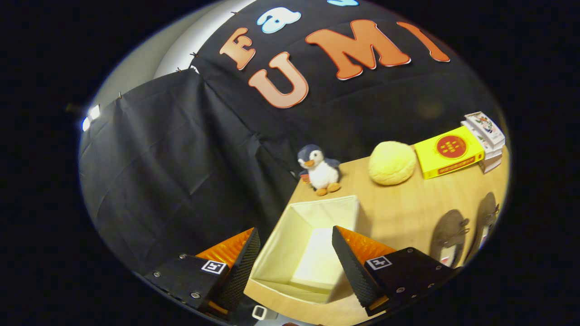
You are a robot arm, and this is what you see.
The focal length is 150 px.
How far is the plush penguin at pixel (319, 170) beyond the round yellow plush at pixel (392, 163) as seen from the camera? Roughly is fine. 7 inches
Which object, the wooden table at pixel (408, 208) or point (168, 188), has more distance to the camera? point (168, 188)
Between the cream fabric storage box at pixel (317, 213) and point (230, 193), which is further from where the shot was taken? point (230, 193)
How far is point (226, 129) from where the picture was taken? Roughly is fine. 33 inches
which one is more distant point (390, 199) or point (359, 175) point (359, 175)
